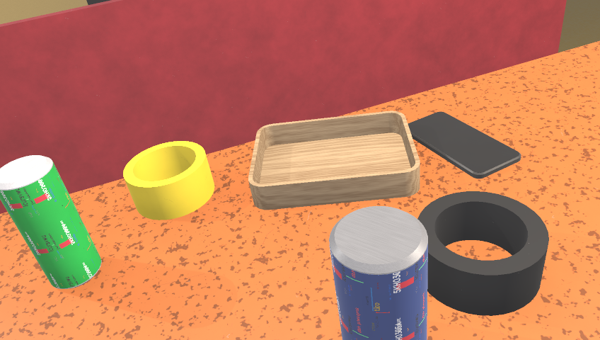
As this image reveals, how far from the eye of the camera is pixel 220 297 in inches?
18.33

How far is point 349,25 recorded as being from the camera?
3.442ft

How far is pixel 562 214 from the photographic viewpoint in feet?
1.626

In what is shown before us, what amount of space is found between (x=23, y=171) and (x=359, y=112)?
17.77 inches

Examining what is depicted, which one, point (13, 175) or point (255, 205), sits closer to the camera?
point (13, 175)

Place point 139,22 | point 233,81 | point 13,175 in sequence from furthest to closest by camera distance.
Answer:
point 233,81, point 139,22, point 13,175

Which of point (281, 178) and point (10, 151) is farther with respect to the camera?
point (10, 151)

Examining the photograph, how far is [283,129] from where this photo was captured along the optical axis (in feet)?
2.184

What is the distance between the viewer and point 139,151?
1036 mm

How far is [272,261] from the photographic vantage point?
497mm

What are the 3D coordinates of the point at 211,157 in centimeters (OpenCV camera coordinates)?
(-12.3, -1.7, 68.0)

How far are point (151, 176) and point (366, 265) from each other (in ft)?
1.306

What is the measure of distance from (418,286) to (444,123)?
14.79 inches

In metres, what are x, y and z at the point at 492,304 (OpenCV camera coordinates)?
(0.156, 0.110, 0.401)

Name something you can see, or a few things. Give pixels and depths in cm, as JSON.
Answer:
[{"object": "phone", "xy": [463, 144], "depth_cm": 60.8}, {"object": "tray", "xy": [334, 158], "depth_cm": 63.1}]

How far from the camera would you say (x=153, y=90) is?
3.223ft

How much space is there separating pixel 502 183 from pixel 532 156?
0.217 ft

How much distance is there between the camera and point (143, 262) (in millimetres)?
521
